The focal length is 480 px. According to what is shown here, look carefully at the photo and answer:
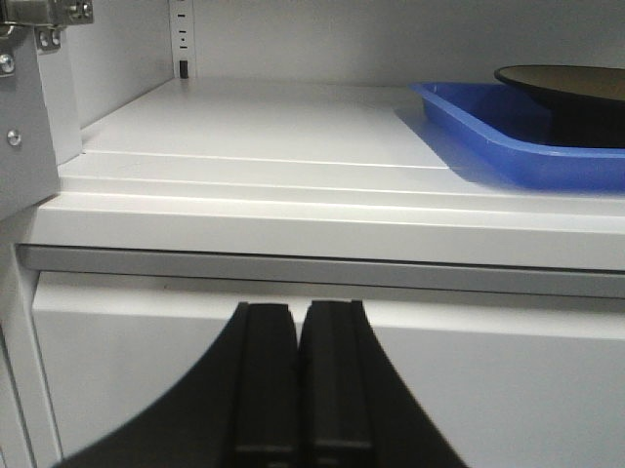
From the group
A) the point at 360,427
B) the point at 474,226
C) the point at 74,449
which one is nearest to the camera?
the point at 360,427

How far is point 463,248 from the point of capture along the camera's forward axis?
0.862 ft

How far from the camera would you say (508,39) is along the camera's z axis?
632 mm

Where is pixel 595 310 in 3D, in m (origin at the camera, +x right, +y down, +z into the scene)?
(0.171, 0.057, 0.282)

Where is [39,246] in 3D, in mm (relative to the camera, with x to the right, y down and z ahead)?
(-145, 19, 270)

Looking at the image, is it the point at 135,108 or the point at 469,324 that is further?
the point at 135,108

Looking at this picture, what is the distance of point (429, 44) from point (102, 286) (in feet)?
1.73

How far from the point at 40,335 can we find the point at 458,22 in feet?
1.93

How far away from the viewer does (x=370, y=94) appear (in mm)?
587

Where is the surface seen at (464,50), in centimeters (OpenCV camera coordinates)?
(21.5, -21.5, 64.0)

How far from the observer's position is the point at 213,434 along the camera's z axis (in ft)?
0.22

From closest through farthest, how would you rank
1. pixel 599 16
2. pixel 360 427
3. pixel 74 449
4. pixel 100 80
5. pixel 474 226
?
1. pixel 360 427
2. pixel 474 226
3. pixel 74 449
4. pixel 100 80
5. pixel 599 16

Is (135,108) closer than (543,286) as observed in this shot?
No

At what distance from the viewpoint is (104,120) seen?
44.4 cm

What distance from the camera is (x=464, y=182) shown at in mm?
301

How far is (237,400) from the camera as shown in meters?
0.08

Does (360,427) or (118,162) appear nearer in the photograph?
(360,427)

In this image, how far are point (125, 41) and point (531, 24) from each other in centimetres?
49.6

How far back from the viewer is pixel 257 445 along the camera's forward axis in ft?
0.23

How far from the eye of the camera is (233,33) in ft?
2.10

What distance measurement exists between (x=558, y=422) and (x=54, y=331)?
12.30 inches

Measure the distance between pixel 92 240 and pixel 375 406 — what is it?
230mm

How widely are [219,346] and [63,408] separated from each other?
0.905 ft
